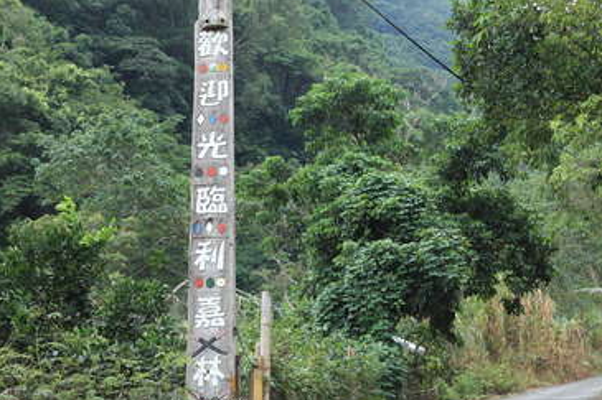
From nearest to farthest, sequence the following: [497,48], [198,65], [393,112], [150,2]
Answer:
[198,65] < [497,48] < [393,112] < [150,2]

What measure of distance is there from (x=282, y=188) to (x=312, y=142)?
56.2 inches

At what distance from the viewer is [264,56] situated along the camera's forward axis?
152 feet

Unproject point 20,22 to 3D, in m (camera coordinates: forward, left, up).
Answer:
(38.89, 11.78, 7.47)

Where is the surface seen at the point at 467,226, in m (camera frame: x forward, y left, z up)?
(18.96, -3.47, -0.55)

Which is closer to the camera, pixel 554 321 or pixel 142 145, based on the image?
pixel 142 145

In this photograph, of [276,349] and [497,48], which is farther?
[497,48]

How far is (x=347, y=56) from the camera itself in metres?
49.2

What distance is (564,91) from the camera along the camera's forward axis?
14353 millimetres

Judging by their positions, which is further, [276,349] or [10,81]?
[10,81]

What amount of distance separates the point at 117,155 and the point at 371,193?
11.7 metres

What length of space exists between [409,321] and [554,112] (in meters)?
7.59

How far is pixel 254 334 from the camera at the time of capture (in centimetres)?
991

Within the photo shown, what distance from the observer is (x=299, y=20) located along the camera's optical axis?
48.0m

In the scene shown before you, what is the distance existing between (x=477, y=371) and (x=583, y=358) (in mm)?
8208

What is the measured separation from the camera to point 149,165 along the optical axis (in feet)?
89.5

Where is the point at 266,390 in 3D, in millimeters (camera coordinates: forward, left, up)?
(6789, 259, -1431)

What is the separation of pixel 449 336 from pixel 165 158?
1612 centimetres

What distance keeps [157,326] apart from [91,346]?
120 centimetres

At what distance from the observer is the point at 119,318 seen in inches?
299

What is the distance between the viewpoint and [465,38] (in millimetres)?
15796

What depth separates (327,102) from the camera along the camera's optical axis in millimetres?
21841

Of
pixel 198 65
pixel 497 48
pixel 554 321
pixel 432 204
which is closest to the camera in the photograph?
pixel 198 65
